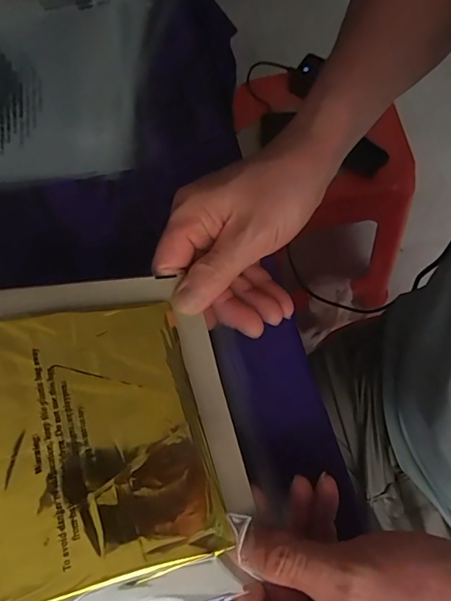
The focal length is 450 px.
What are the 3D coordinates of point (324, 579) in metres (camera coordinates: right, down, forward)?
(0.049, 0.139, 0.212)

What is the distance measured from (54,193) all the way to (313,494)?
317 mm

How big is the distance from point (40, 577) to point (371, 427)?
0.400 metres

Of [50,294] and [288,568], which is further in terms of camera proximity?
[50,294]

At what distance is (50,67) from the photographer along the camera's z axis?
0.435m

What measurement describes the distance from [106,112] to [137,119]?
2.8 centimetres

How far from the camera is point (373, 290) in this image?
1104 mm

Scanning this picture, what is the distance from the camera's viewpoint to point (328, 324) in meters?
1.120

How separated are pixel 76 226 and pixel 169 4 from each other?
9.49 inches

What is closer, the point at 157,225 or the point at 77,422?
the point at 77,422

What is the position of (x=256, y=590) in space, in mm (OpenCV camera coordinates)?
(17, 155, 226)

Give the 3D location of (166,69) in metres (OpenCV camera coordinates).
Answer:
(-0.056, -0.216, 0.450)

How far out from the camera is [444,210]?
1485mm

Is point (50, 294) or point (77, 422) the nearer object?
point (77, 422)

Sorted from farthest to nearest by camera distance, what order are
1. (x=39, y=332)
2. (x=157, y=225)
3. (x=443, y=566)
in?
(x=157, y=225) → (x=39, y=332) → (x=443, y=566)

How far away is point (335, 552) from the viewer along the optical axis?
0.217 m

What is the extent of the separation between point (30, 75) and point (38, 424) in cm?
35.1

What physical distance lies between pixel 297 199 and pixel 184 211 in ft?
0.236

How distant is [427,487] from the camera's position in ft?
1.516

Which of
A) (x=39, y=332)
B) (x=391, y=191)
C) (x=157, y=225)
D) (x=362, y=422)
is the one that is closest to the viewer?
(x=39, y=332)

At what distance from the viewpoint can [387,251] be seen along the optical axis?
3.280ft

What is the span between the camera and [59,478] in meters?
0.223

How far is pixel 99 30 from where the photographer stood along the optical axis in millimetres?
448
